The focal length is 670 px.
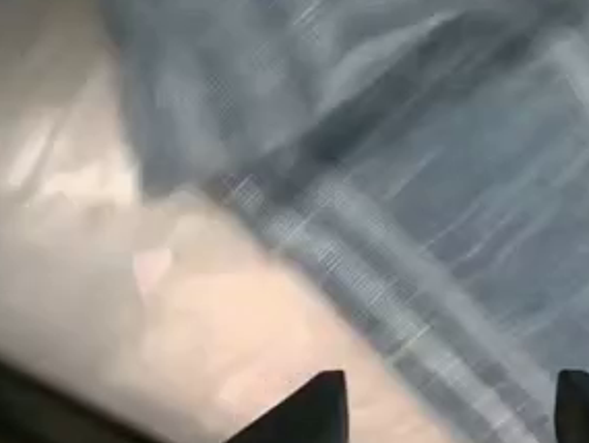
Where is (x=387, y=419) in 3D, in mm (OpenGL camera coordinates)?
(31, -65, -215)

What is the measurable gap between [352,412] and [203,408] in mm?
48

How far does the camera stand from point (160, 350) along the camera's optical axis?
0.700 ft

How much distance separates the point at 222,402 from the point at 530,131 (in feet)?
0.42

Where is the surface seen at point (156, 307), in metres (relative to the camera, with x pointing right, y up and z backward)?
(-0.042, -0.027, -0.211)

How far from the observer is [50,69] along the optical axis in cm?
20.1

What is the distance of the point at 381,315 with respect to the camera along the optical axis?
20.9 centimetres

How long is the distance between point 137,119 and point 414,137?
8.0 cm

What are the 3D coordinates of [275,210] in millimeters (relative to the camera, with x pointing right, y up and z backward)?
(-5, 3, -206)

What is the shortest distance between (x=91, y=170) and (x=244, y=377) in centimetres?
7.7

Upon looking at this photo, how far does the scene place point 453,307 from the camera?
8.21 inches

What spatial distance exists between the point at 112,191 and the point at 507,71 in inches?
4.77

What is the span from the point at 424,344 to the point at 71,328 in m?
0.11

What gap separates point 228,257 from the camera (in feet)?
0.69

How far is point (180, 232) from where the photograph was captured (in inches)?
8.18

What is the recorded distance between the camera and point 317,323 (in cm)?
21.1

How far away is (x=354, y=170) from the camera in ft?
0.67

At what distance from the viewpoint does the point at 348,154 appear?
0.20 metres
